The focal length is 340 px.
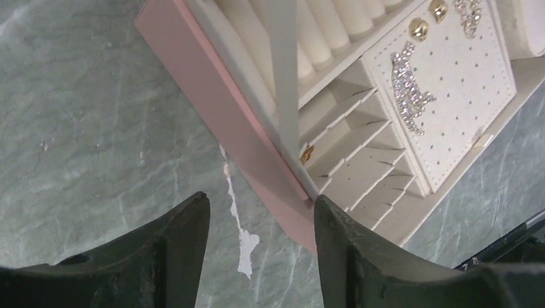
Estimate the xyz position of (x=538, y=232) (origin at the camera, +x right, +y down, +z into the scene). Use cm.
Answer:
(35.8, 10.6, 44.1)

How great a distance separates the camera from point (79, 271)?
0.06 m

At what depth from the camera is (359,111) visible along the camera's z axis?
0.19 meters

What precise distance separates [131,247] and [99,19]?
138 millimetres

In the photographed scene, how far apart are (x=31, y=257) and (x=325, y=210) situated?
0.16 metres

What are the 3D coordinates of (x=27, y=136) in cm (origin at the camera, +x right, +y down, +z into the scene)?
(-12.1, -0.8, 16.5)

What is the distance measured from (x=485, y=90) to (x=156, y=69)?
20.4 cm

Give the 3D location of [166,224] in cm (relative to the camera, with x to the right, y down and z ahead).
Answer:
(-3.3, 2.2, 10.3)

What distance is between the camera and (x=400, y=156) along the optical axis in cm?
18.2

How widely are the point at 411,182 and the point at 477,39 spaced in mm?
99

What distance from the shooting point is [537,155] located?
0.43 m

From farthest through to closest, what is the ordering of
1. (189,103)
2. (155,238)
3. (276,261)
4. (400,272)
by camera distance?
(276,261) → (189,103) → (155,238) → (400,272)

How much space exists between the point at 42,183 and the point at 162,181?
6.0 centimetres

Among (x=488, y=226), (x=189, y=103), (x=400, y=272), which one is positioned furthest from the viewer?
(x=488, y=226)

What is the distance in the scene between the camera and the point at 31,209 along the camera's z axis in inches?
6.67

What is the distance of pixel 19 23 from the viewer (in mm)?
157

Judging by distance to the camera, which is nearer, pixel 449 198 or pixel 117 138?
pixel 117 138

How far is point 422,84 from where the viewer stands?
0.606ft

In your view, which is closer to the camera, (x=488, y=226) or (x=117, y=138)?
(x=117, y=138)

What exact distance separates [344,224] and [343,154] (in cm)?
7.7

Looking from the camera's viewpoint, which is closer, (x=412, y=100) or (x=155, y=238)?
(x=155, y=238)

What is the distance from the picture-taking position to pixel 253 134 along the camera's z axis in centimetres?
14.8

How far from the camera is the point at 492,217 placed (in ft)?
1.29
